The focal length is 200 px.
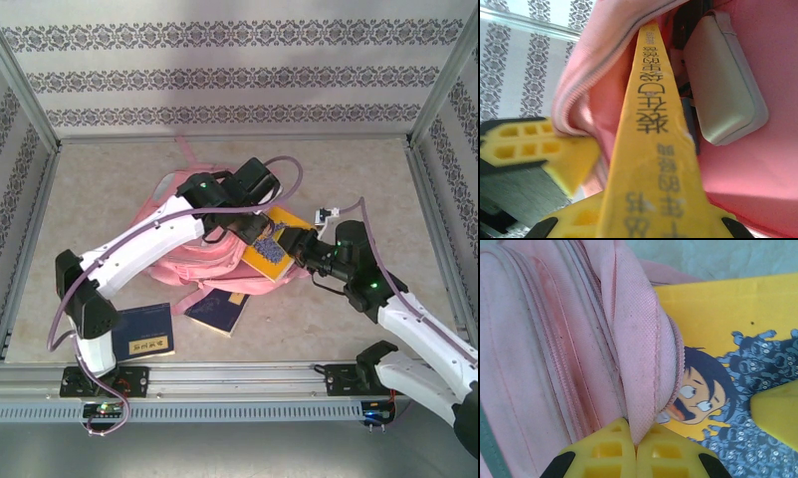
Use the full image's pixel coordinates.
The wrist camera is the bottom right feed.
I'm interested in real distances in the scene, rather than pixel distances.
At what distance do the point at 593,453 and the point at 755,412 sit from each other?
0.258 ft

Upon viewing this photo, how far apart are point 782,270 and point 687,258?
0.149m

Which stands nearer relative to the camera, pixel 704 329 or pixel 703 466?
pixel 703 466

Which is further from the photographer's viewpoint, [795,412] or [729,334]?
[729,334]

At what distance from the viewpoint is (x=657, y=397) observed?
0.245 feet

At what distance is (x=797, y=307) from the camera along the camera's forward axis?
0.301 feet

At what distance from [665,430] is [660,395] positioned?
0.053 feet

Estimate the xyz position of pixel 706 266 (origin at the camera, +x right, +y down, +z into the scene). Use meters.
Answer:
(0.115, -0.154, 0.316)

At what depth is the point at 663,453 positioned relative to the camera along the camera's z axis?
72 millimetres

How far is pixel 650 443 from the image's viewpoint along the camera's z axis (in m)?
0.070

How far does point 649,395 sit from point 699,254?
0.323 metres

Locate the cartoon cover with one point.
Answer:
(714, 384)

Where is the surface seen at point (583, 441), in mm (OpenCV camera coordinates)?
(-19, 30, 71)

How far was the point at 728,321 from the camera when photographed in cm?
9.7

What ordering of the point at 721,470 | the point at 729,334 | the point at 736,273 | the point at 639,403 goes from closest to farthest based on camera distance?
the point at 721,470, the point at 639,403, the point at 729,334, the point at 736,273

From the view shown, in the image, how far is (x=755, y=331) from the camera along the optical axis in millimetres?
94

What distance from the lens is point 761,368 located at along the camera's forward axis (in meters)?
0.094

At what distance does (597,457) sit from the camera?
0.070m
